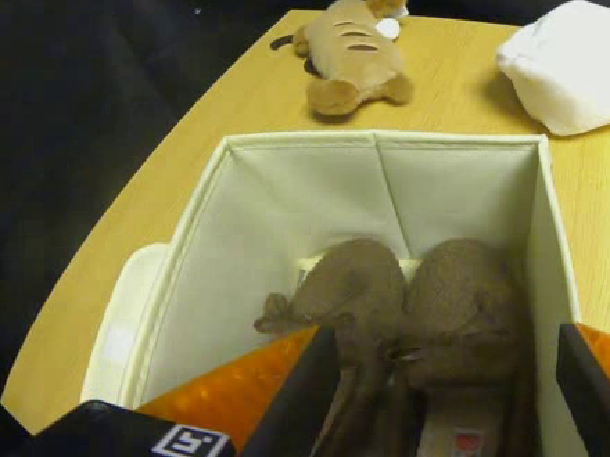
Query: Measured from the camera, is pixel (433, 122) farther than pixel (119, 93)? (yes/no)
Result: no
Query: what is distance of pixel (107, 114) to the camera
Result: 86.0 centimetres
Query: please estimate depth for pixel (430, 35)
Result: 57.0 centimetres
